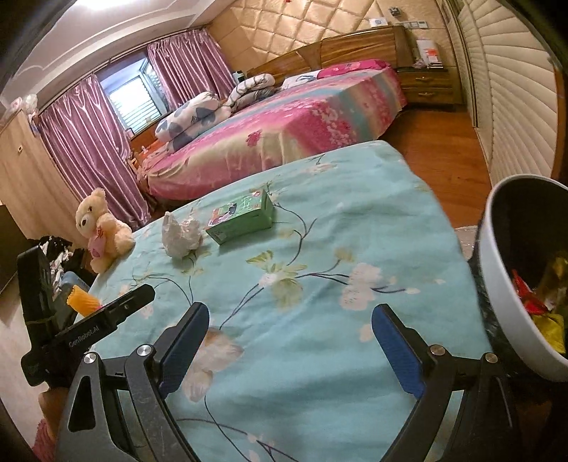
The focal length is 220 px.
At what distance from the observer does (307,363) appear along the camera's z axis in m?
0.133

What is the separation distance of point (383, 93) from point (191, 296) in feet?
5.039

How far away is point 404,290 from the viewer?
14.0 centimetres

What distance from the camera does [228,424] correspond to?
11.7cm

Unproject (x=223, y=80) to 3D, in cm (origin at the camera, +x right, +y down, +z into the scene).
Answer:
(-89.9, -228.9, 233.1)

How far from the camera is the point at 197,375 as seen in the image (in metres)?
0.156

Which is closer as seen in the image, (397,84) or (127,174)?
(397,84)

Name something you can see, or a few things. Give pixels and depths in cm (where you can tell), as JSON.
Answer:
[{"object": "crumpled white paper wad", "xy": [179, 235], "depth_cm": 28.5}, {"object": "teal flowered cloth", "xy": [337, 227], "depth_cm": 21.1}, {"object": "white-rimmed bin", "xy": [515, 270]}, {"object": "green carton", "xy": [241, 217], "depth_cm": 25.6}, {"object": "cream teddy bear", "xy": [103, 227], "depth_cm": 42.4}]

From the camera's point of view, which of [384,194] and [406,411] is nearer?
[406,411]

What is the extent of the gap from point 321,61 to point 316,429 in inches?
103.41

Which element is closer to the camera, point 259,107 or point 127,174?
point 259,107

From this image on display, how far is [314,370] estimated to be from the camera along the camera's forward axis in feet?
0.422

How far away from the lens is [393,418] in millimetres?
86

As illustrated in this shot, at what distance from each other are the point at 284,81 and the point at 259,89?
586 mm

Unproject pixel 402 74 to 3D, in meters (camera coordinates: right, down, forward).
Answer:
(0.996, -1.500, 1.288)

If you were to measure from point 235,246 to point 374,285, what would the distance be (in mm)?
169

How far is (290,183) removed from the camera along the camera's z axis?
315 millimetres

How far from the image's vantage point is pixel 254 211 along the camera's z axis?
25.0 centimetres
